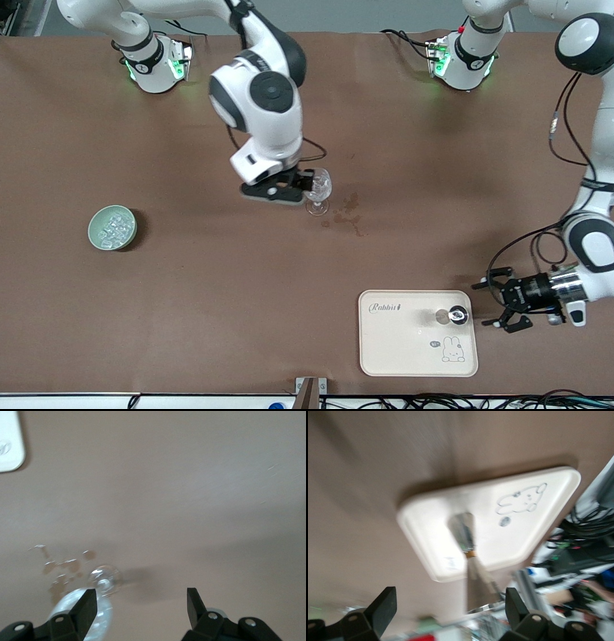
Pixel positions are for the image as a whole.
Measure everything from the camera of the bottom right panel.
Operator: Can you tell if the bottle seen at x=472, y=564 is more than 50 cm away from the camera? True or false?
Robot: false
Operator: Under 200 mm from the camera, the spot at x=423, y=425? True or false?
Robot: true
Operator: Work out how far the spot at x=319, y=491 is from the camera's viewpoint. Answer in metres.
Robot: 0.162 m
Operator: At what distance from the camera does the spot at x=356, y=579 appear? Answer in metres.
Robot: 0.347 m
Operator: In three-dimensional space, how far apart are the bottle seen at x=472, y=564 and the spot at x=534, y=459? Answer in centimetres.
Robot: 12.7 cm
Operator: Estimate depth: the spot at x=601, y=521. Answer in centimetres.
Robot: 35.7 cm
